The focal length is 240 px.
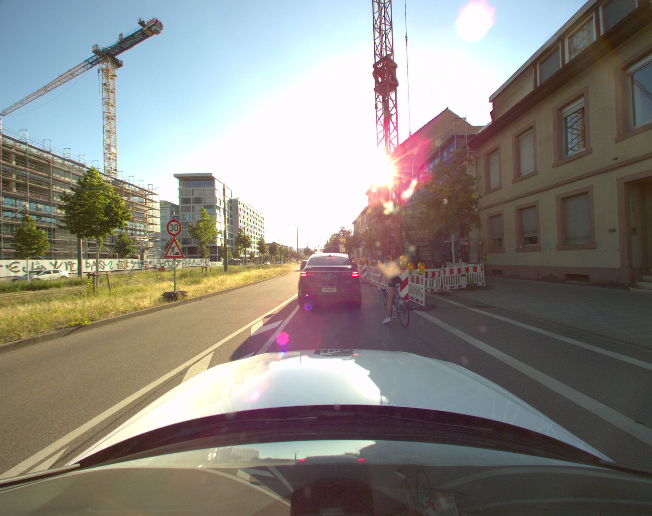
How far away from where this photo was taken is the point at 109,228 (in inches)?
438

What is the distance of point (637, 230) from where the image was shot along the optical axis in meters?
8.25

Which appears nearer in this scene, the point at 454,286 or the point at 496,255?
the point at 454,286

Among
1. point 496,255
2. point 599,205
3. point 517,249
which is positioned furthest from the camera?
point 496,255

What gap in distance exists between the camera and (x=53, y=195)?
41.6 meters

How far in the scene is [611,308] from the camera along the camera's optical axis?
621 cm

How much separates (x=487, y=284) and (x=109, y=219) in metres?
17.1

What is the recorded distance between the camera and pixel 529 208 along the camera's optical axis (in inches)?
477

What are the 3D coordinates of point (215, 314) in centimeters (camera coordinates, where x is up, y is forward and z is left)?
(-161, 687, 324)

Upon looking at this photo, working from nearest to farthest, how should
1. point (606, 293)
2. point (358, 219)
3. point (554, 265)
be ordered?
point (606, 293), point (554, 265), point (358, 219)

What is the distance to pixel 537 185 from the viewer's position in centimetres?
1145

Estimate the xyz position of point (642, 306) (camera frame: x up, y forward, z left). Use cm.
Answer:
(-125, 617, -789)

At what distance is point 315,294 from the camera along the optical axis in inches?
280

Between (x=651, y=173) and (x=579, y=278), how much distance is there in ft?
13.5

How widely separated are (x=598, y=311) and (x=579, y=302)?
3.80 feet

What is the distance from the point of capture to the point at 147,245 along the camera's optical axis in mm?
63288

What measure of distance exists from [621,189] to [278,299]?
12.5 meters

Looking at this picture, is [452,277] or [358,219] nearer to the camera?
[452,277]

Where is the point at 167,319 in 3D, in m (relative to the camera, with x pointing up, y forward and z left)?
(-1.60, 6.28, 4.20)

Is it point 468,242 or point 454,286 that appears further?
point 468,242

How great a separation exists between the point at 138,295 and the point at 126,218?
396 centimetres

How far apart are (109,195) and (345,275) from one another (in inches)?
450

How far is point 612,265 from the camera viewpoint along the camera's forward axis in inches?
338
